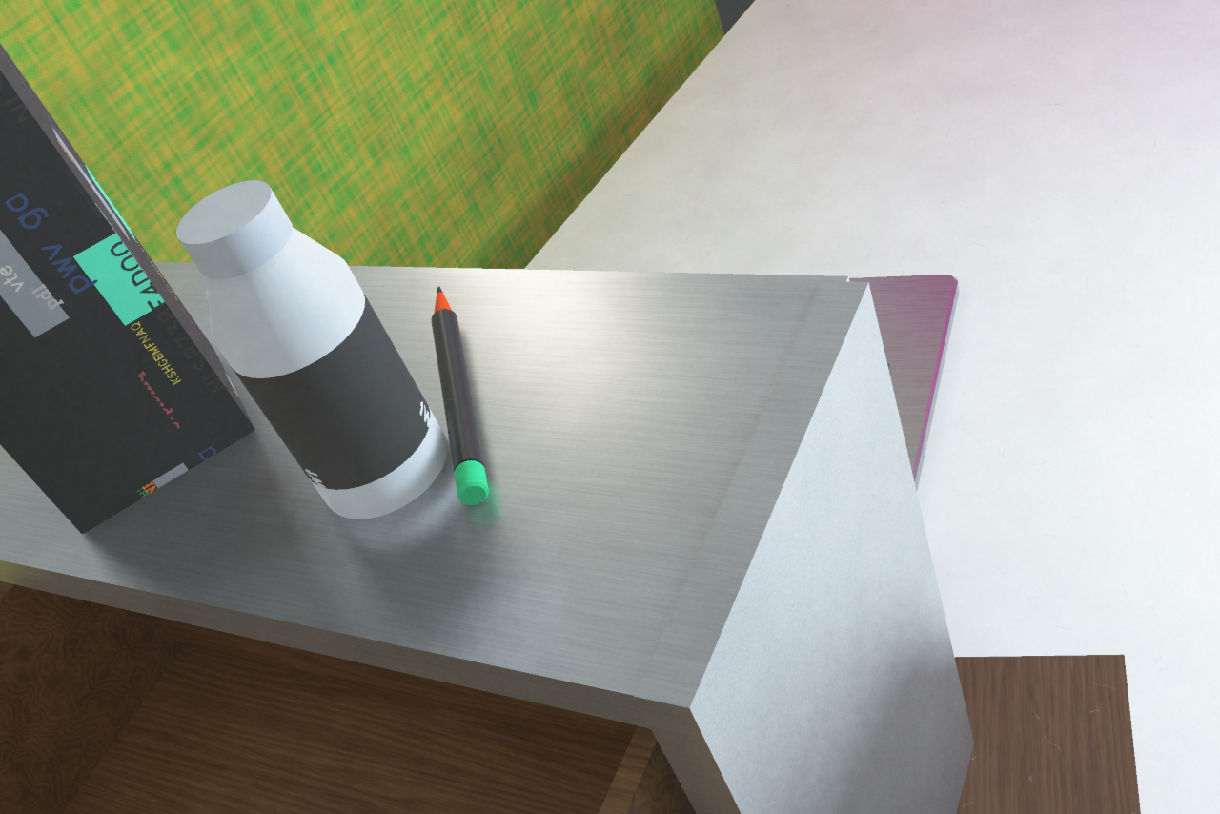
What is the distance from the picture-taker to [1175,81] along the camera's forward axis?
3.076 feet

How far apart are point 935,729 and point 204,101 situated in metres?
0.687

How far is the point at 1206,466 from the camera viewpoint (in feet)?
2.235

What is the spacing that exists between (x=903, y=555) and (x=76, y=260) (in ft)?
1.030

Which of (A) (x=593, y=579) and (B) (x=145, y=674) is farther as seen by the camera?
(B) (x=145, y=674)

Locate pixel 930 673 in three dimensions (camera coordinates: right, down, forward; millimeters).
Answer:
(136, 113, 527)

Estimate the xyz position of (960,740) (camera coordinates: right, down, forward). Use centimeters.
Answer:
(16.4, 15.6, 58.2)

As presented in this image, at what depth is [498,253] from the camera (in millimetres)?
1212

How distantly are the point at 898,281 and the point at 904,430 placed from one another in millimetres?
143

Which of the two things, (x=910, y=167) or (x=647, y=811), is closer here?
(x=647, y=811)

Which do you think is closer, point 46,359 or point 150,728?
point 46,359

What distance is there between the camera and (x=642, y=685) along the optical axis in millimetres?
330

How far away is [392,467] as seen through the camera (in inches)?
15.88

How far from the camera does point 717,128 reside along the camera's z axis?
109.8 centimetres

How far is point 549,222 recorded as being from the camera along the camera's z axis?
1.266m

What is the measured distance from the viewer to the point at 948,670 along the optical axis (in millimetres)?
554

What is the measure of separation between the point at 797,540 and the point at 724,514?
0.029 metres

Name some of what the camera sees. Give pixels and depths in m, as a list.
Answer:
- bottle [313,354]: 0.370 m
